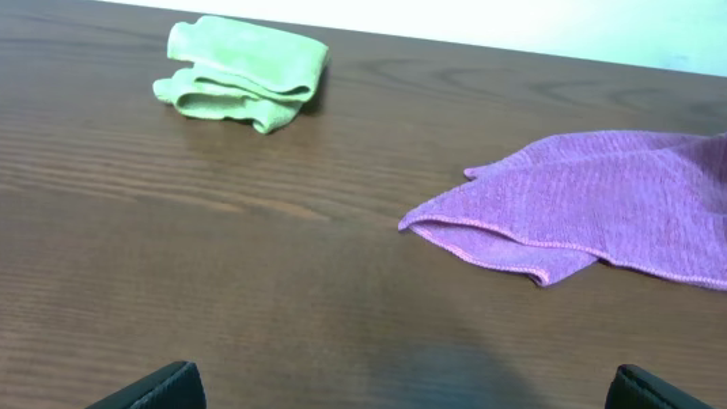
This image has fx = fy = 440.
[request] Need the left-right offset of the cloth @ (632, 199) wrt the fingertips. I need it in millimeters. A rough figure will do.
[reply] 197 to the right
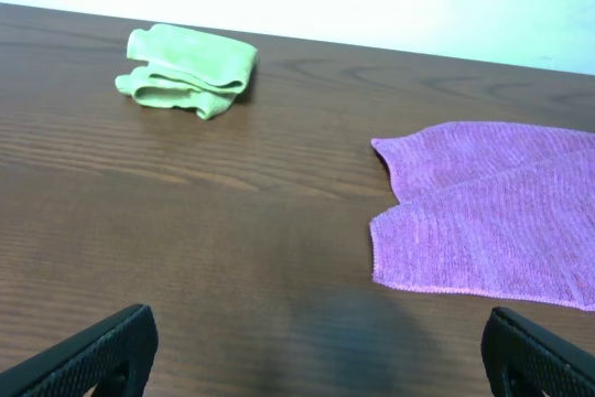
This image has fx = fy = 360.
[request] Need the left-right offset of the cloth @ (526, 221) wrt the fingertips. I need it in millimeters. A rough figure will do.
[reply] 191 to the right
